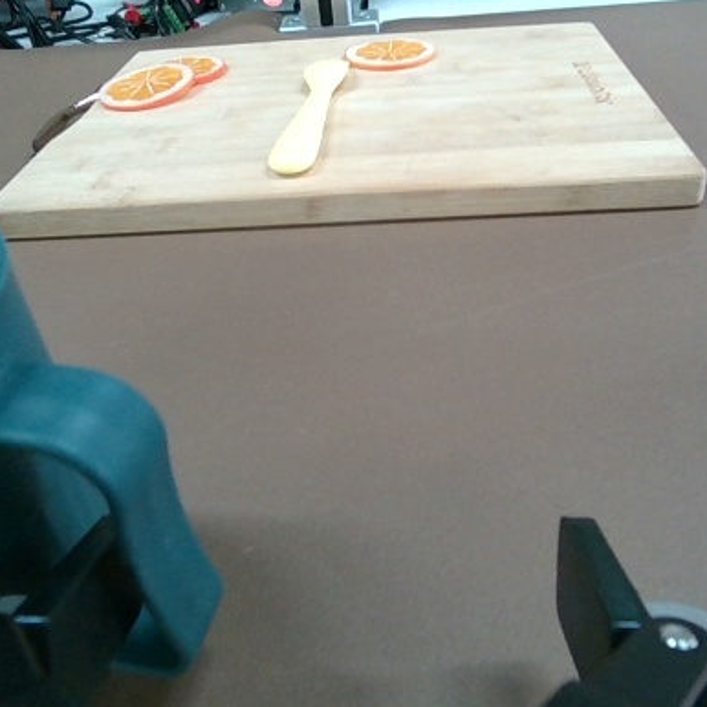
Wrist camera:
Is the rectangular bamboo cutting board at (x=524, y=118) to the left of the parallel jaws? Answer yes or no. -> no
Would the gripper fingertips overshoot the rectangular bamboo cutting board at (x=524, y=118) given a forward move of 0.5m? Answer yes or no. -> yes
